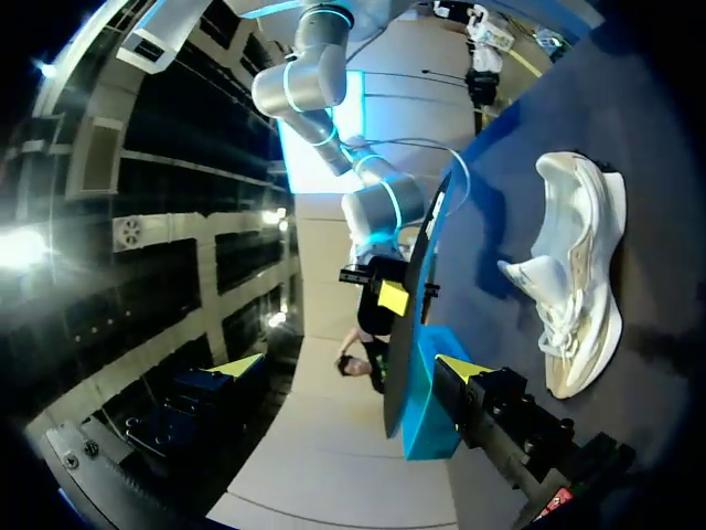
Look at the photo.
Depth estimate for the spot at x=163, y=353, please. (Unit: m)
3.077 metres
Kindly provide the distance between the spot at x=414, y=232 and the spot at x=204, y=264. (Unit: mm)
3941 millimetres
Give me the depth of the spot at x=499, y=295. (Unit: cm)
45.2 centimetres
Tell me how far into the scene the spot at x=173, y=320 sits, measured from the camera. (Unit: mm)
3331 millimetres
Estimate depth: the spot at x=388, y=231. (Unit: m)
0.458 metres
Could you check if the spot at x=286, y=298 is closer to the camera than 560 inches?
Yep
